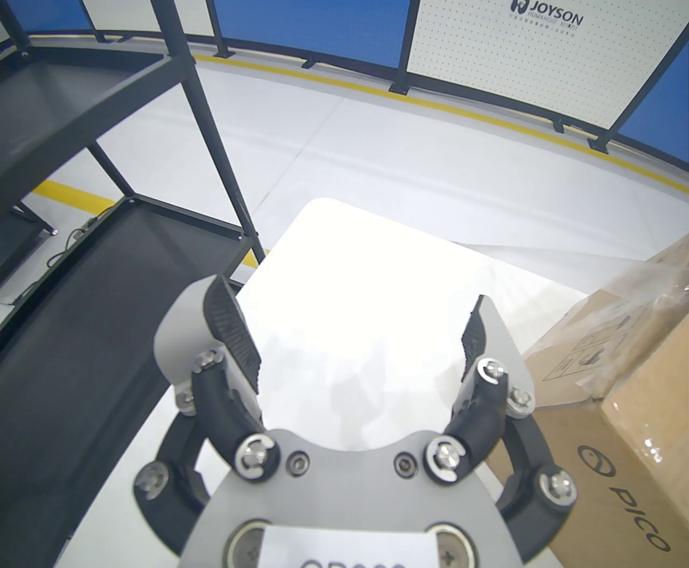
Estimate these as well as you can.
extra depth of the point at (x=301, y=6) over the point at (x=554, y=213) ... 26 cm.
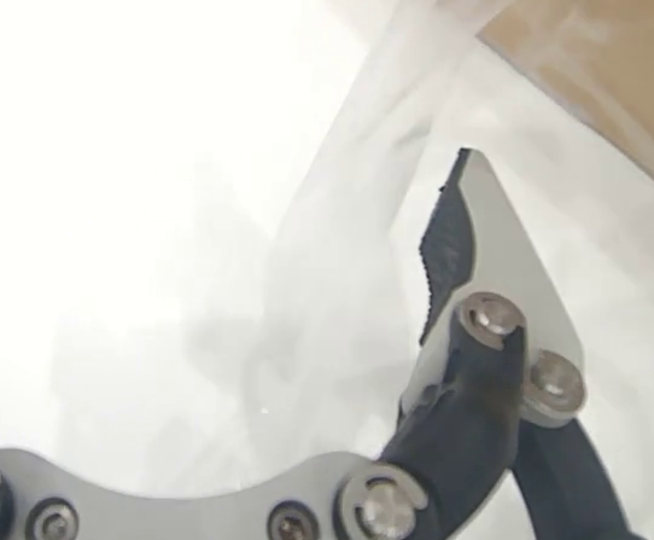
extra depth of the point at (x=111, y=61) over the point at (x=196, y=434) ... 3 cm.
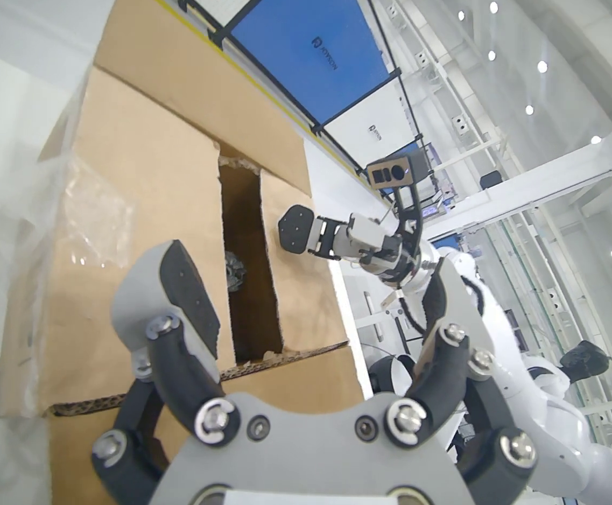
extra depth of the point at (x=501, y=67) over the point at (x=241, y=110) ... 616 cm.
